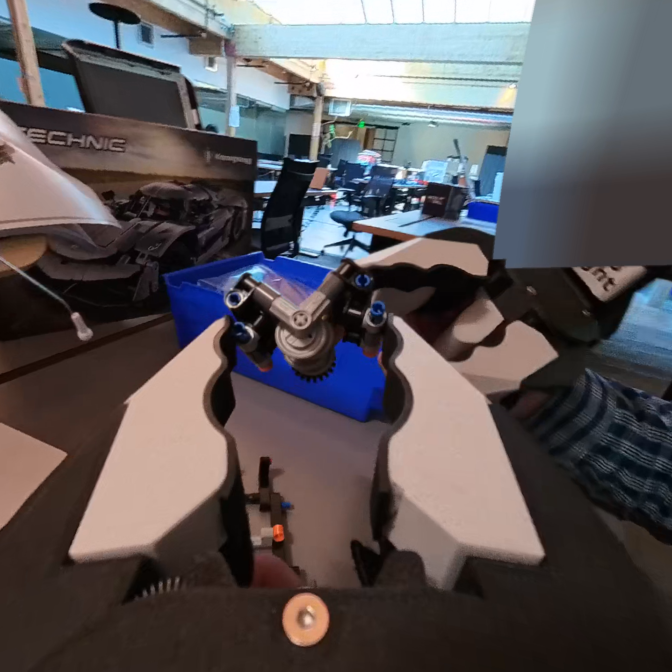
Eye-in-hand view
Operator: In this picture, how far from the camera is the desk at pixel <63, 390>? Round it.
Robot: Close to 15 inches.
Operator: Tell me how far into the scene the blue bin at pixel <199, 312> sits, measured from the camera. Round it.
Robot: 17 inches or so.
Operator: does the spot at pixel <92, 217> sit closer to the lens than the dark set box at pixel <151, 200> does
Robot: Yes
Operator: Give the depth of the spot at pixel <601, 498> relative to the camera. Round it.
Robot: I'd say 12 inches.
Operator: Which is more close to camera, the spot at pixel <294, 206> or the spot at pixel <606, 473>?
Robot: It looks like the spot at pixel <606, 473> is nearer.
